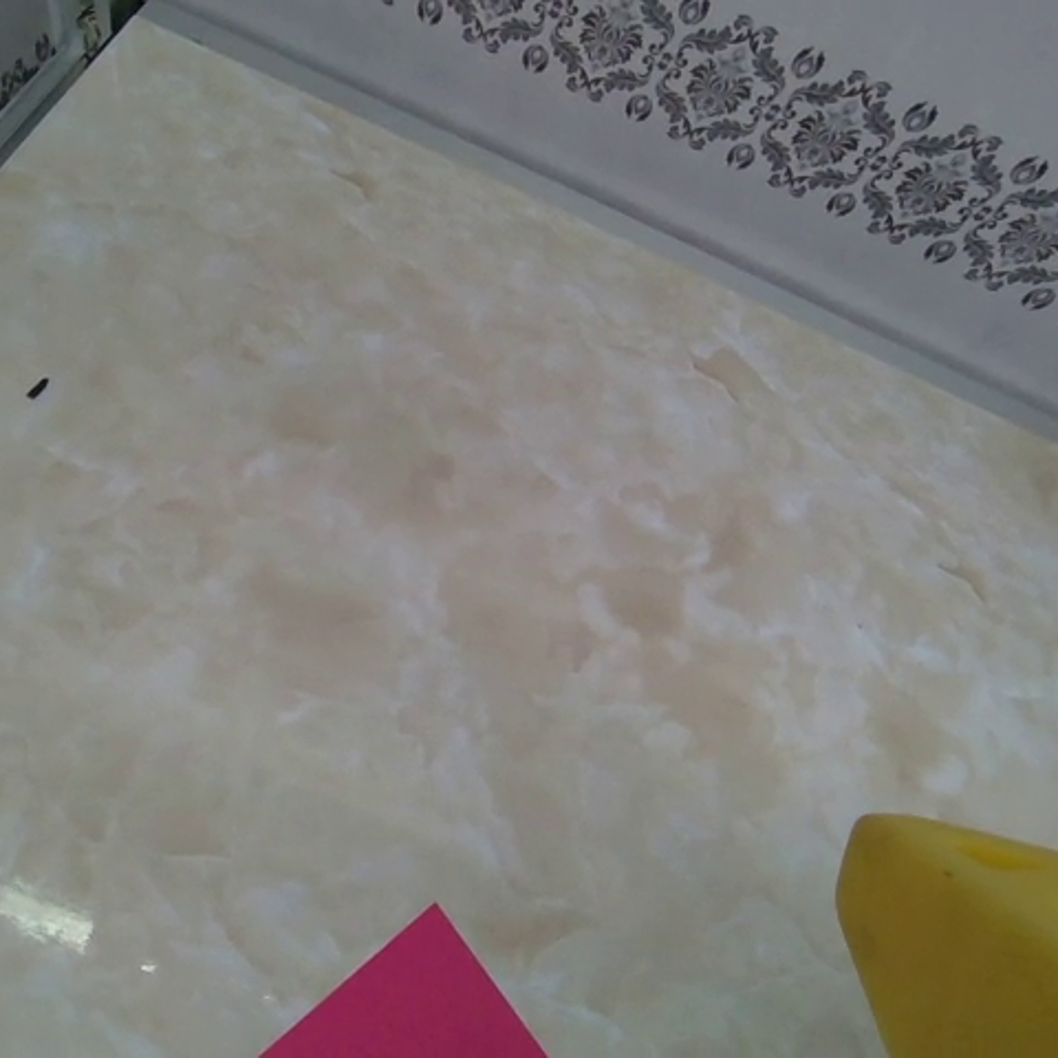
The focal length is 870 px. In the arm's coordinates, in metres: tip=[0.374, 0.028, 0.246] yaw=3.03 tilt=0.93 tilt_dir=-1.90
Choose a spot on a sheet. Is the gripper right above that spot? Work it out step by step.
Sheet: pixel (408, 1017)
Spot straight below the gripper: (219, 914)
Gap right in the image ≈ 0.068 m
Gap up in the image ≈ -0.032 m
Image right, in the arm's axes = (cos(yaw), sin(yaw)) = (cos(3.03), sin(3.03)) = (-0.994, 0.111)
Image up, in the arm's axes = (-sin(yaw), cos(yaw)) = (-0.111, -0.994)
Move = gap right × image right + gap up × image up = 0.068 × (-0.994, 0.111) + (-0.032) × (-0.111, -0.994) = (-0.064, 0.039) m
Target = tip + move = (0.374, 0.028) + (-0.064, 0.039) = (0.310, 0.067) m
Length of the move = √((-0.064)² + 0.039²) = 0.075 m
Lined up (within 0.02 m)? 0.075 ≥ 0.02, so no
